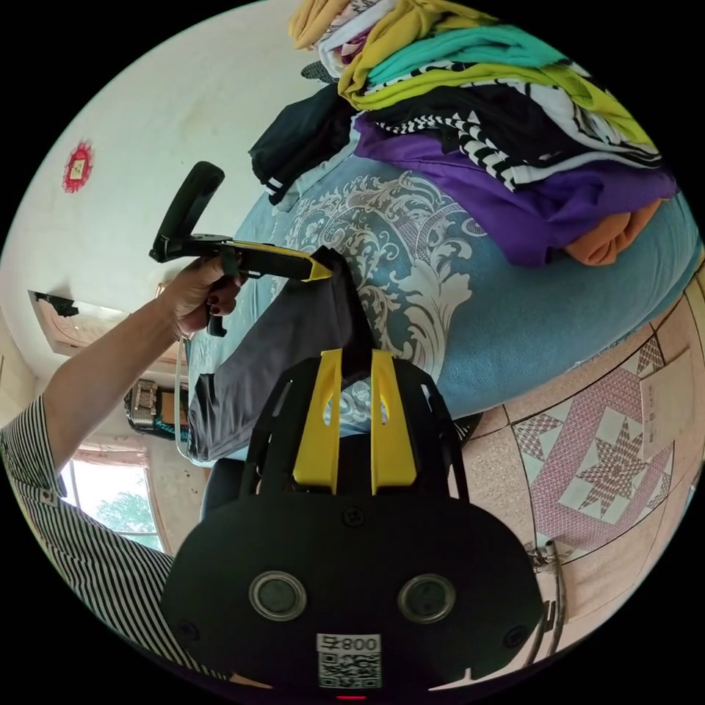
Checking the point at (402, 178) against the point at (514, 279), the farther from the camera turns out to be the point at (402, 178).
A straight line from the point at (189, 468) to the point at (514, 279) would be 462.2cm long.
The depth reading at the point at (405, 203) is 25.3cm.
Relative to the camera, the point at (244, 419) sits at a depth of 46.5cm.
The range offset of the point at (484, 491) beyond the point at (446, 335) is 46.4cm.
